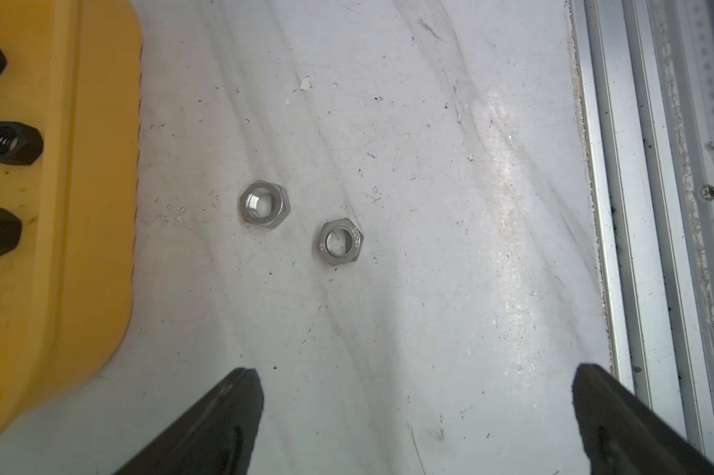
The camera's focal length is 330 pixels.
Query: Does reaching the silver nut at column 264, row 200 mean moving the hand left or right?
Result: left
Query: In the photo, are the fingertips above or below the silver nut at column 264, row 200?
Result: below
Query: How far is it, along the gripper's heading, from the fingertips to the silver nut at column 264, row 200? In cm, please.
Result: 10.9 centimeters
